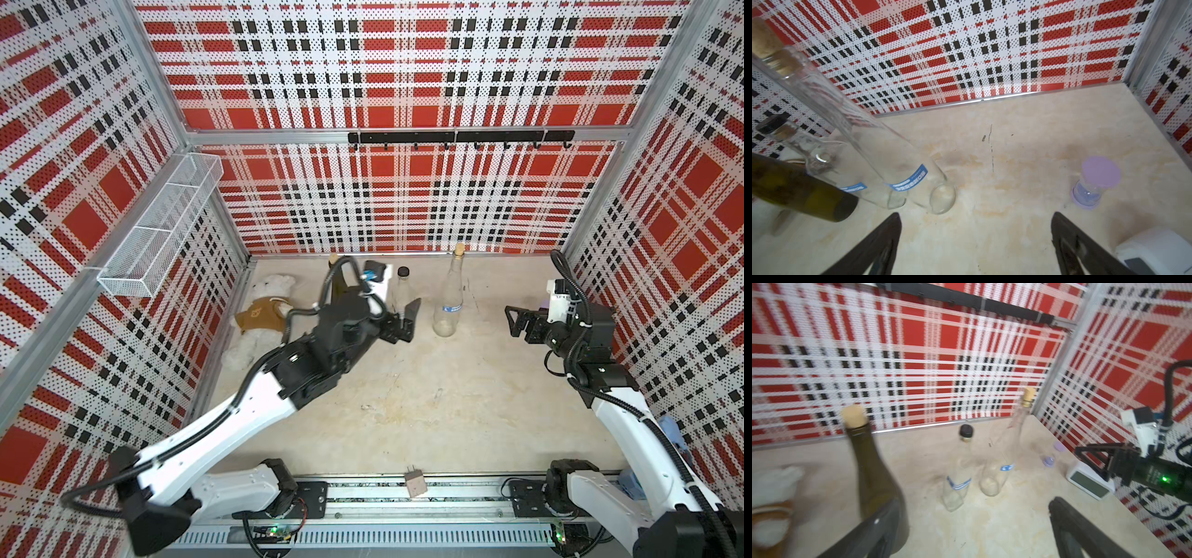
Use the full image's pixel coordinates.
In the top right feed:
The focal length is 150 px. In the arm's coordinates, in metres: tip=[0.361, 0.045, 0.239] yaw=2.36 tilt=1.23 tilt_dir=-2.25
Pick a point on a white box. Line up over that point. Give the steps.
White box: pixel (1156, 247)
Spot straight below the gripper: (1011, 265)
Offset right in the picture ≈ 0.170 m
Offset up in the picture ≈ 0.006 m
Picture right, in the arm's axes = (cos(yaw), sin(yaw)) = (cos(2.36), sin(2.36)) = (-0.710, 0.704)
Picture up, in the arm's axes = (-sin(yaw), cos(yaw)) = (-0.704, -0.710)
Move = offset right × picture right + offset up × picture up = 0.170 × (-0.710, 0.704) + 0.006 × (-0.704, -0.710) = (-0.125, 0.115) m
Target = tip + move = (0.361, 0.045) + (-0.125, 0.115) = (0.236, 0.160) m
Length of the move = √((-0.125)² + 0.115²) = 0.170 m
Lined up to begin with (within 0.02 m)? 0.170 ≥ 0.02, so no
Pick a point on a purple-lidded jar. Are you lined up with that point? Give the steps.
Purple-lidded jar: pixel (1094, 182)
Spot straight below the gripper: (1011, 265)
Offset right in the picture ≈ 0.135 m
Offset up in the picture ≈ 0.073 m
Picture right, in the arm's axes = (cos(yaw), sin(yaw)) = (cos(2.36), sin(2.36)) = (-0.710, 0.704)
Picture up, in the arm's axes = (-sin(yaw), cos(yaw)) = (-0.704, -0.710)
Move = offset right × picture right + offset up × picture up = 0.135 × (-0.710, 0.704) + 0.073 × (-0.704, -0.710) = (-0.147, 0.043) m
Target = tip + move = (0.361, 0.045) + (-0.147, 0.043) = (0.214, 0.088) m
Length of the move = √((-0.147)² + 0.043²) = 0.153 m
Lined up (within 0.02 m)? 0.153 ≥ 0.02, so no
